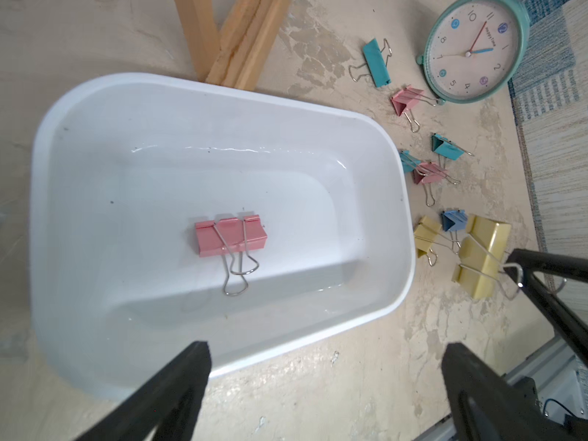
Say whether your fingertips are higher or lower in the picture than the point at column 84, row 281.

Lower

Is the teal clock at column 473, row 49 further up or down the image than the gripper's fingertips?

Up

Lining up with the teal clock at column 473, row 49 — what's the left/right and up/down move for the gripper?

Right: 195 millimetres / up: 124 millimetres

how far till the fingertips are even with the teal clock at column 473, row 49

329 millimetres

